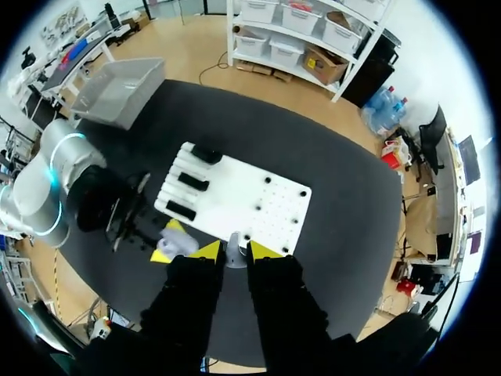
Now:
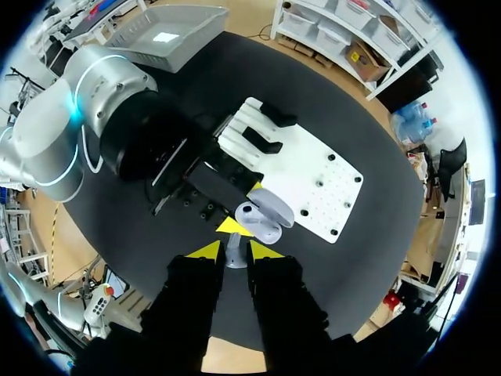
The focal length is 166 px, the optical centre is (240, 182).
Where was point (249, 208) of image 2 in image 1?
[165, 243]
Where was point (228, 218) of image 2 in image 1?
[155, 250]
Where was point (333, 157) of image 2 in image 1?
[268, 179]
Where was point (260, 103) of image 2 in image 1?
[192, 146]
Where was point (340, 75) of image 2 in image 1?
[301, 85]
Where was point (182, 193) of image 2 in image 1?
[126, 235]
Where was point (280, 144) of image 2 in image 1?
[207, 182]
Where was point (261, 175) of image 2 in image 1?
[194, 213]
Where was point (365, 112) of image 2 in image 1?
[308, 121]
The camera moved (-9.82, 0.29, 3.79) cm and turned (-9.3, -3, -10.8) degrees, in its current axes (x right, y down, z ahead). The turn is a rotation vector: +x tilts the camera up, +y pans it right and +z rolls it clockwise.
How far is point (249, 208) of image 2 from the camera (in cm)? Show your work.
Same point in image 1: (165, 243)
Lens distortion: too large to triangulate
Depth ≈ 15.3 cm
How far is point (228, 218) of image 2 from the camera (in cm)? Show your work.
Same point in image 1: (155, 250)
Lens distortion: too large to triangulate
Depth ≈ 15.7 cm
